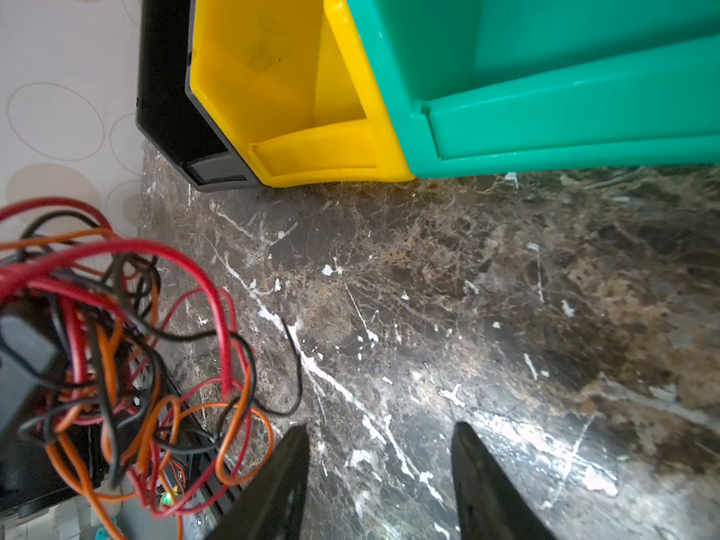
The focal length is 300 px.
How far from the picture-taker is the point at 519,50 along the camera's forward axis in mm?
125

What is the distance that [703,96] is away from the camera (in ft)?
0.216

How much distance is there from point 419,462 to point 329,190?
168 mm

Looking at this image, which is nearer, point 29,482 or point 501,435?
point 501,435

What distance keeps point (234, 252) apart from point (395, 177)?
223mm

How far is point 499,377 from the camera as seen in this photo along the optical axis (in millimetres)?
134

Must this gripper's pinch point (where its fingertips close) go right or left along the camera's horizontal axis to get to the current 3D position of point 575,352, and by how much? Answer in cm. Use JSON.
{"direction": "right", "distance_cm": 8.0}

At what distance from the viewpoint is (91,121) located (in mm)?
532

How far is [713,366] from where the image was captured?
8.9 centimetres

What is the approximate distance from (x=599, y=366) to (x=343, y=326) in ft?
0.454

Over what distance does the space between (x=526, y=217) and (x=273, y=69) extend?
17.1 cm

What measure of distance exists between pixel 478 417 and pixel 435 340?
3.9 centimetres

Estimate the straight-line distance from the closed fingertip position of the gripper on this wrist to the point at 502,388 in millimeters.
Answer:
71

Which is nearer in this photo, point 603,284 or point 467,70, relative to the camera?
point 603,284

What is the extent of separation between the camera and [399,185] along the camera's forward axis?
173 mm

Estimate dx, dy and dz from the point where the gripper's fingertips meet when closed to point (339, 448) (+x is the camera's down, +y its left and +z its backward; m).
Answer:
(0.063, 0.018, -0.110)

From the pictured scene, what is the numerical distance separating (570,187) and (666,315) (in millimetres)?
54

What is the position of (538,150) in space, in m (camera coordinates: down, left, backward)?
(-0.036, -0.058, -0.093)

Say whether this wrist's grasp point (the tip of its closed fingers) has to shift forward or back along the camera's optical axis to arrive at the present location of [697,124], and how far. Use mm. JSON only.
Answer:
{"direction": "back", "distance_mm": 26}

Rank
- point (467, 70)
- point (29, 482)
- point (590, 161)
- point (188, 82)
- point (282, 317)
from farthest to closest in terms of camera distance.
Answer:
point (29, 482)
point (282, 317)
point (188, 82)
point (467, 70)
point (590, 161)

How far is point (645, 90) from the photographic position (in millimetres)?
71

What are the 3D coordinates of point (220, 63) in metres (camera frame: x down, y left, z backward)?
(-0.107, 0.076, -0.171)

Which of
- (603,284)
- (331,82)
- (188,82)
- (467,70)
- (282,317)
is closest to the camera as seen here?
(603,284)

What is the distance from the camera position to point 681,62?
0.065 meters

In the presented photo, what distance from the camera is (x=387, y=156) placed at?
0.426 ft

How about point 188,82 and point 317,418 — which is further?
point 317,418

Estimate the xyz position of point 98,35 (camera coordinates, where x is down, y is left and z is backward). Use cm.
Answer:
(-35.4, 41.7, -51.3)
